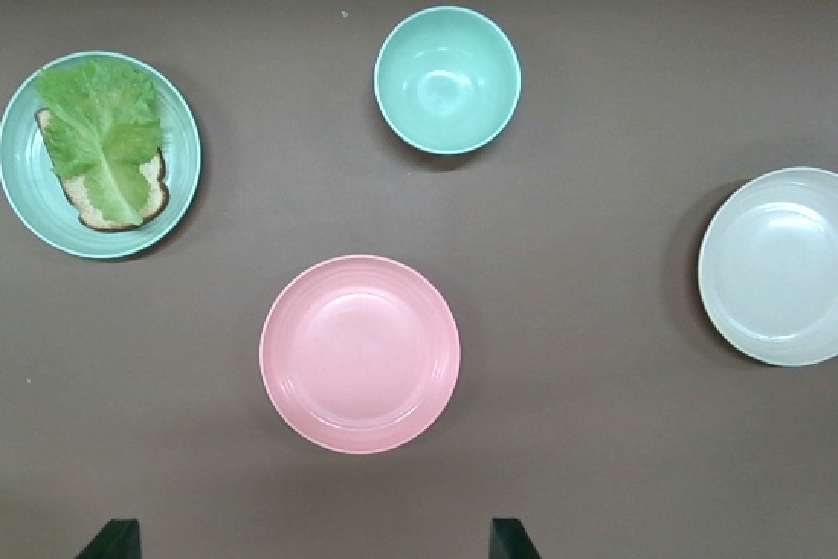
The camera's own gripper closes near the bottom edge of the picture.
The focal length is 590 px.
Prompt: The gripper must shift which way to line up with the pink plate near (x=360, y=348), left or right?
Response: Right

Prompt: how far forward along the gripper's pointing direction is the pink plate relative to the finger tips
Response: 43.5 cm

